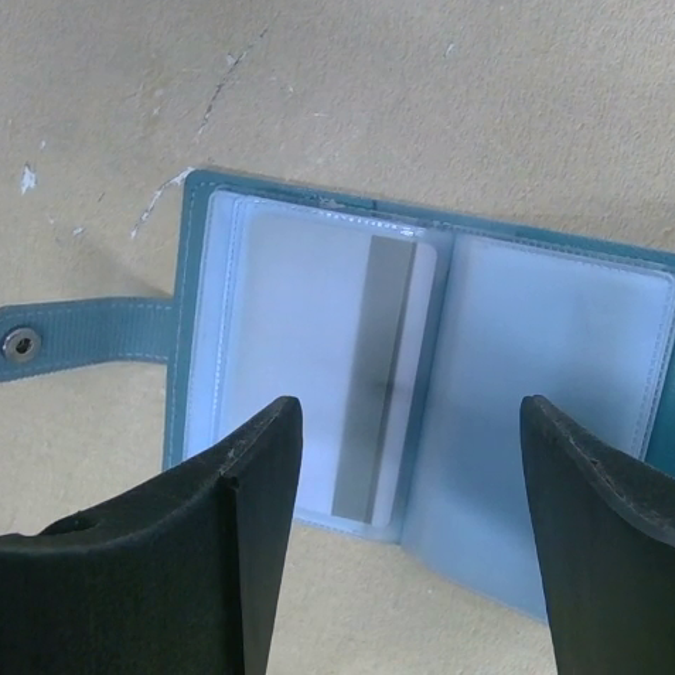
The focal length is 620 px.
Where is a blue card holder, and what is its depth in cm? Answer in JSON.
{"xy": [411, 314], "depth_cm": 17.0}
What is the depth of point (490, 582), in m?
0.18
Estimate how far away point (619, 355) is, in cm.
16.2
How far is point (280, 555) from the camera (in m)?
0.12
